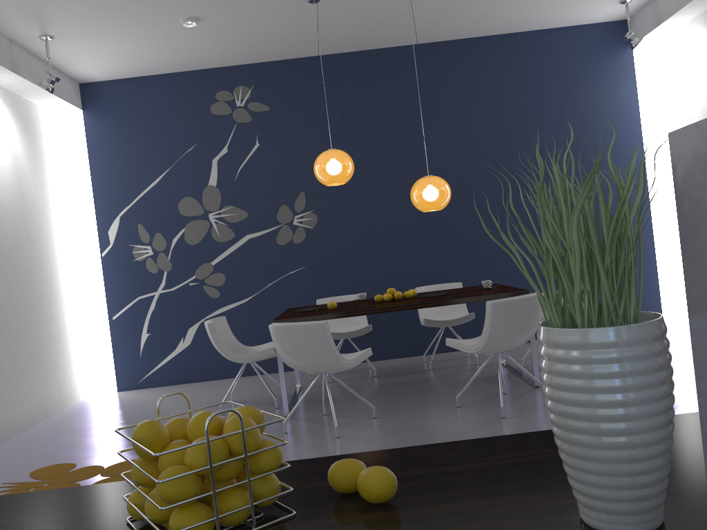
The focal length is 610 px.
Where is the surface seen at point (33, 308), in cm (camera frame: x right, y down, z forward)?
(-309, 42, 591)

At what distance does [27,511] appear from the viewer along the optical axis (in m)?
1.01

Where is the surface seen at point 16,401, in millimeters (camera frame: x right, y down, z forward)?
(-2992, 1212, 5443)

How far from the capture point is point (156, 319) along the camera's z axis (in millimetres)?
6914

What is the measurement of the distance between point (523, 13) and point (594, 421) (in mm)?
6470

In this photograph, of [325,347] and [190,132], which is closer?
[325,347]

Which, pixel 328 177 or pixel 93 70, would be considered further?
pixel 93 70

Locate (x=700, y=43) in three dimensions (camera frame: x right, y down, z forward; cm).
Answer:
(348, -223, 614)

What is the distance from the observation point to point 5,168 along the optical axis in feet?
18.7

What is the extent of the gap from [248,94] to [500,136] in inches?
113

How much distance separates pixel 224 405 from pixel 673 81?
5833mm

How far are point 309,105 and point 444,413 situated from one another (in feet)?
12.9

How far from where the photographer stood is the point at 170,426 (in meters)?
0.92

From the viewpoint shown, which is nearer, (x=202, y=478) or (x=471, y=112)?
(x=202, y=478)

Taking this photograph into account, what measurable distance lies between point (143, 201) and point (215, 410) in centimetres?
275

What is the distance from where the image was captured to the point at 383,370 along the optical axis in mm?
6317

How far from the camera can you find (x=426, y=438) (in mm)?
3909

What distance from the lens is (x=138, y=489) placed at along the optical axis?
84cm

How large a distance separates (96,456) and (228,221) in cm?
315

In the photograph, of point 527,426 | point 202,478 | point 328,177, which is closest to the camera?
point 202,478

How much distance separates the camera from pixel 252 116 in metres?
6.89

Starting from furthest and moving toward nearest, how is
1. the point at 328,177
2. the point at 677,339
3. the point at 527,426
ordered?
the point at 677,339 → the point at 328,177 → the point at 527,426

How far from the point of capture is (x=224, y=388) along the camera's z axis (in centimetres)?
640
